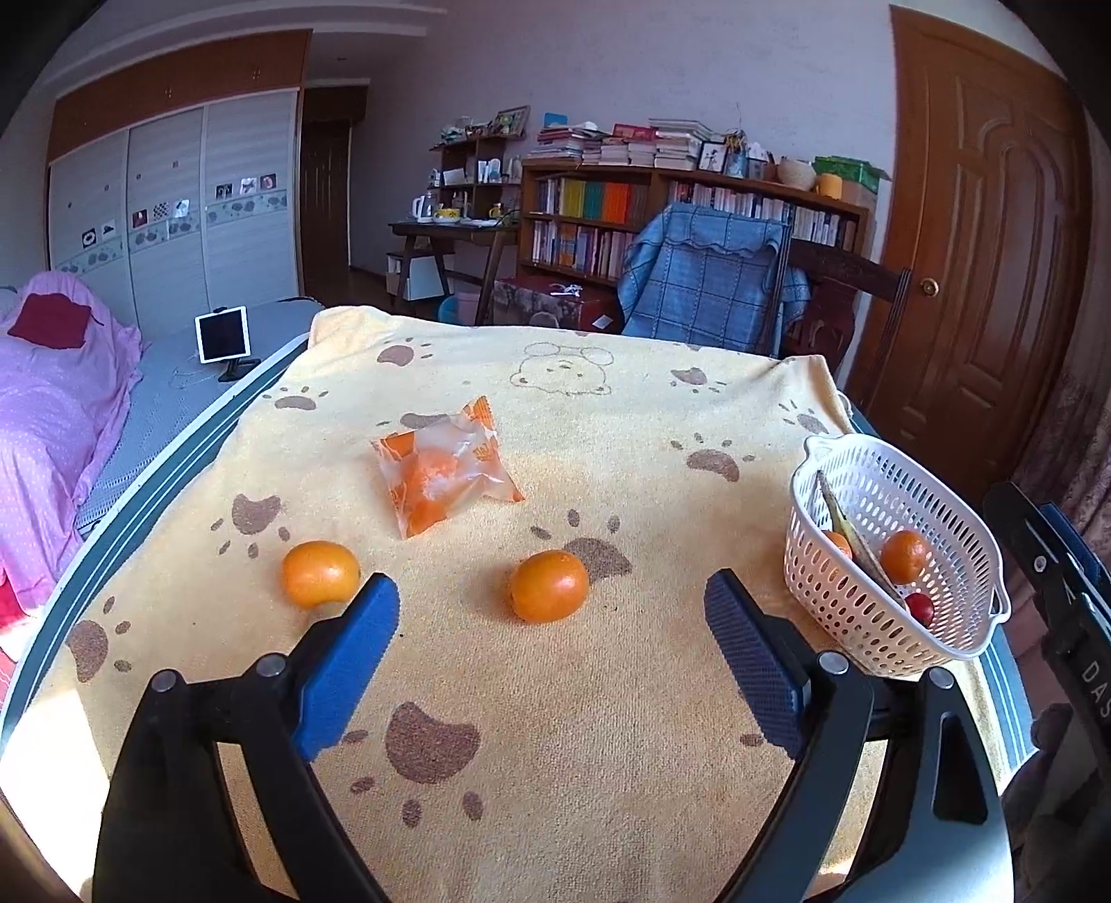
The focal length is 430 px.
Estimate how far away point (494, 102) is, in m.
2.06
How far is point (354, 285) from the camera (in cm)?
375.2
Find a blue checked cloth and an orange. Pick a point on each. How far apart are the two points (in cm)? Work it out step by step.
Blue checked cloth: pixel (700, 267), depth ≈ 124.4 cm
Orange: pixel (549, 584), depth ≈ 20.3 cm
Gap across the image ≈ 84.2 cm
Depth gap = 124.4 − 20.3 = 104.1 cm
Distance = √(gap across the image² + depth gap²) = √(84.2² + 104.1²) = 133.9 cm
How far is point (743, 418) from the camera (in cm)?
39.5
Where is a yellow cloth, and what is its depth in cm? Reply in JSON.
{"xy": [591, 757], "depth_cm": 15.9}
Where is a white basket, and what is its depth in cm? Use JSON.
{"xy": [885, 493], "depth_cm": 26.3}
